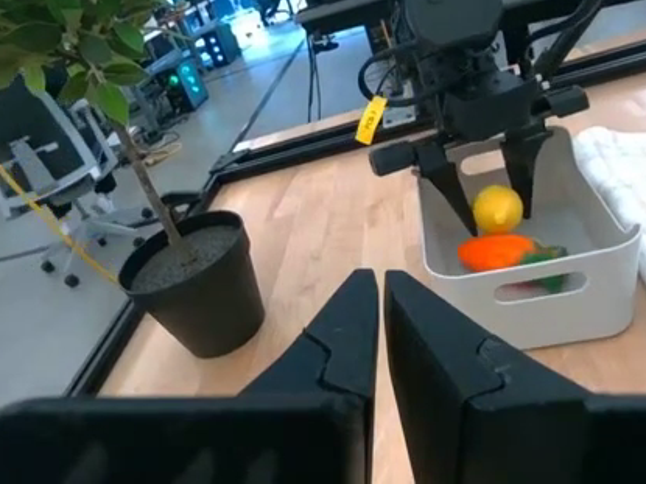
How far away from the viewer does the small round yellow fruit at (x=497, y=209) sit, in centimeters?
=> 41.8
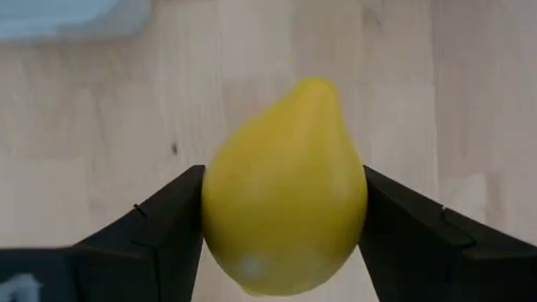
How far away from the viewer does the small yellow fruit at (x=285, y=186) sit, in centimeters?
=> 7.3
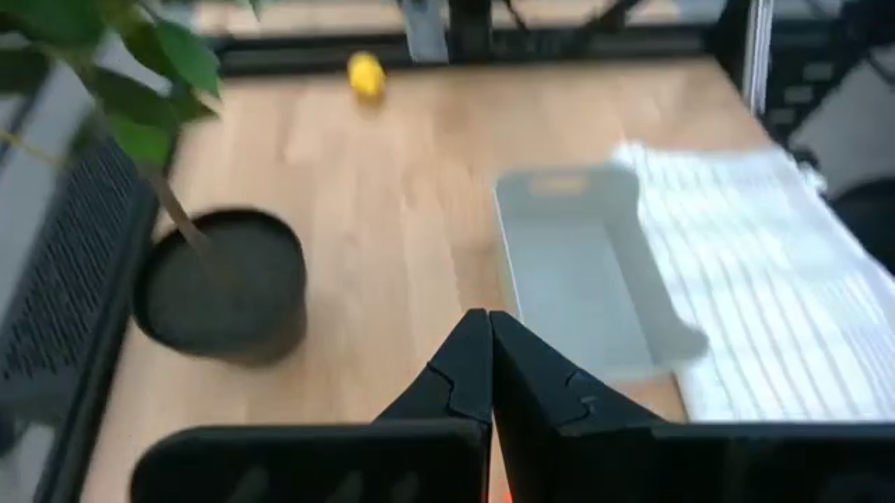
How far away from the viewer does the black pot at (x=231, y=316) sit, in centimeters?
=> 31.8
